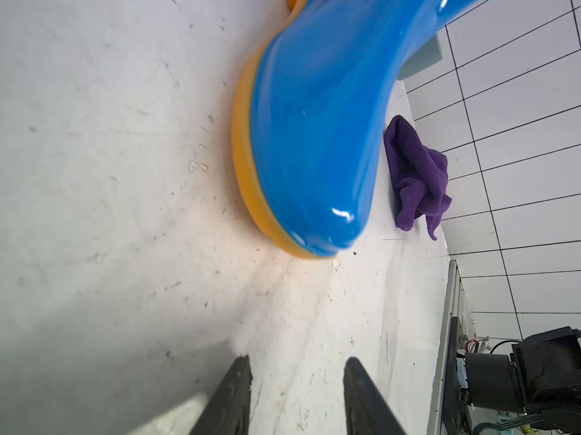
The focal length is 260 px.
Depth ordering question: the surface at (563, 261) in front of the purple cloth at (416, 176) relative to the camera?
no
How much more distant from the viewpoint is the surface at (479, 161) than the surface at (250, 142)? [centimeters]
With the surface at (250, 142) set to zero depth, the surface at (479, 161) sits at 48.1 cm.
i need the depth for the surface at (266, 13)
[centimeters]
The scene depth at the surface at (266, 13) is 14.6 cm.
